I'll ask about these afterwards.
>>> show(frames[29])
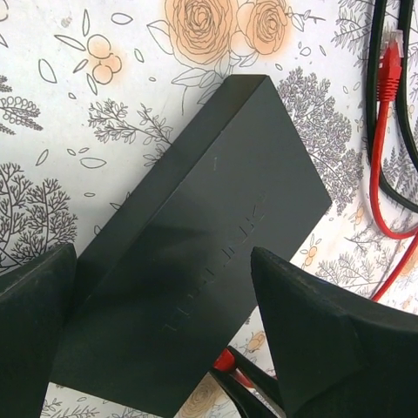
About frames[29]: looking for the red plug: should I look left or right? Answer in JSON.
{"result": "right"}
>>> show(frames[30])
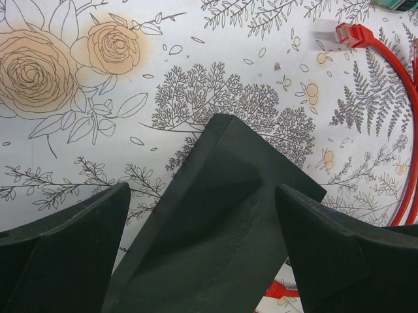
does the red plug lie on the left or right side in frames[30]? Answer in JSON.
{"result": "right"}
